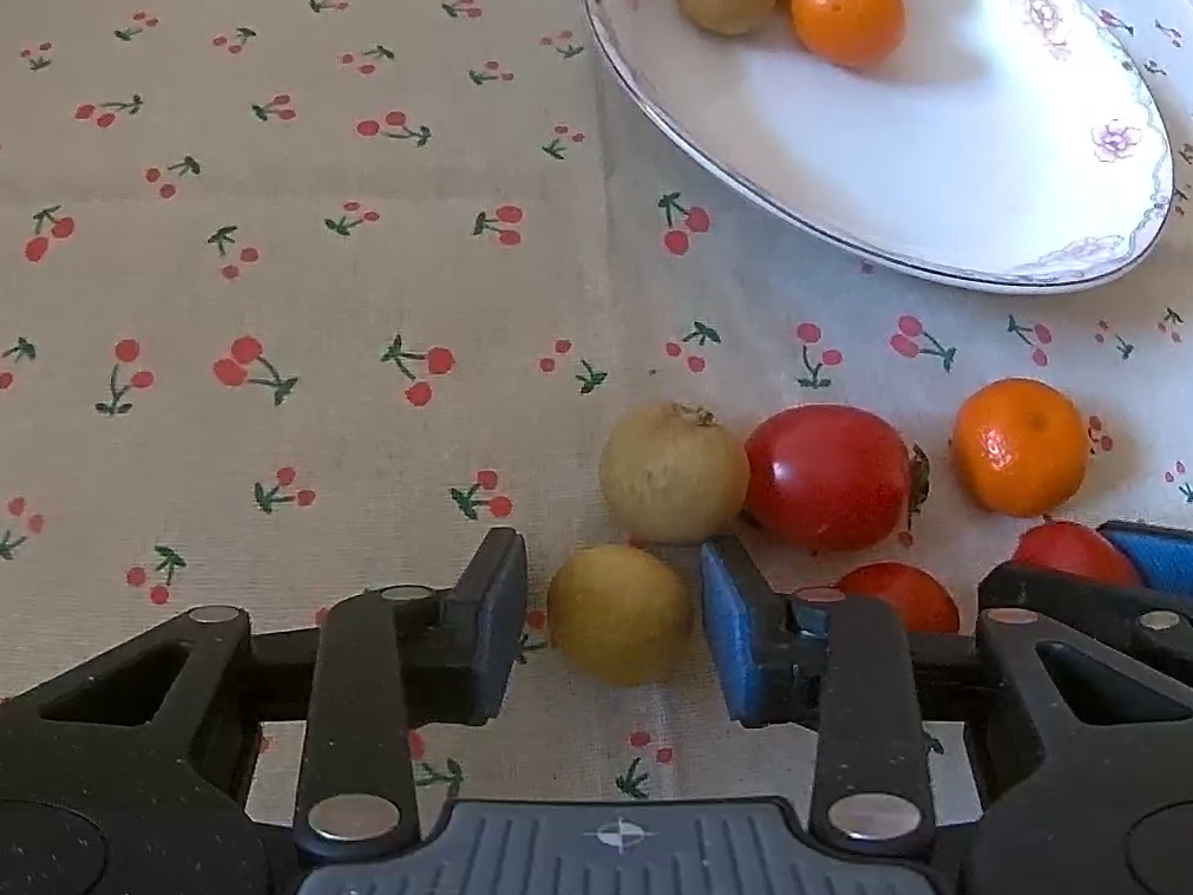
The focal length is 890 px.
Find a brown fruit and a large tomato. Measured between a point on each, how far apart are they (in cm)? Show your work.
Brown fruit: at (673, 472), depth ~ 16.5 cm
Large tomato: at (826, 478), depth ~ 17.0 cm
Gap in the image plane ~ 3.1 cm
Depth gap = 17.0 - 16.5 = 0.5 cm
Distance = sqrt(gap in the image plane**2 + depth gap**2) = sqrt(3.1**2 + 0.5**2) = 3.1 cm
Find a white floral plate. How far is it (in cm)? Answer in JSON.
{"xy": [954, 169], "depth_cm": 24.6}
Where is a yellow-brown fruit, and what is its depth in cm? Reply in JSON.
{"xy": [620, 614], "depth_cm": 14.6}
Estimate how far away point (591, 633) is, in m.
0.147
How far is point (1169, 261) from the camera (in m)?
0.255
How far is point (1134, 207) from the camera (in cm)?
21.9
